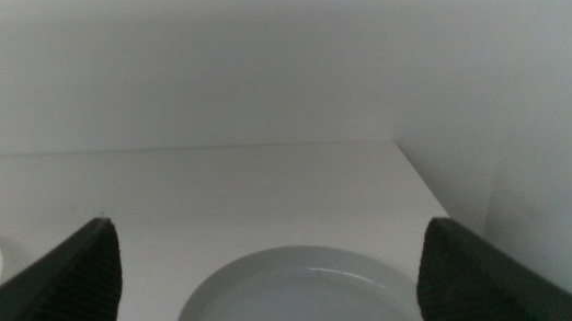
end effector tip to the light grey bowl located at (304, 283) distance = 29.7 cm
